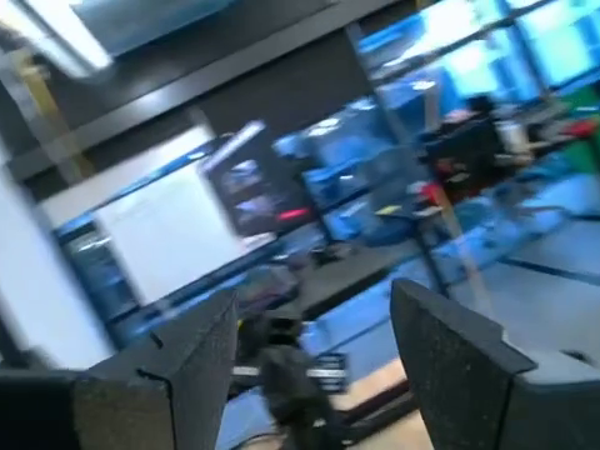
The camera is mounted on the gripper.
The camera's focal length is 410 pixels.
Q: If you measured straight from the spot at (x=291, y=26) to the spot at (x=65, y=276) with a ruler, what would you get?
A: 282 centimetres.
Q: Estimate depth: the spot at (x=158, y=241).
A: 329 centimetres.
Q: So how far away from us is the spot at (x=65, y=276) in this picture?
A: 324 centimetres.
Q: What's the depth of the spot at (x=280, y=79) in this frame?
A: 344 centimetres.
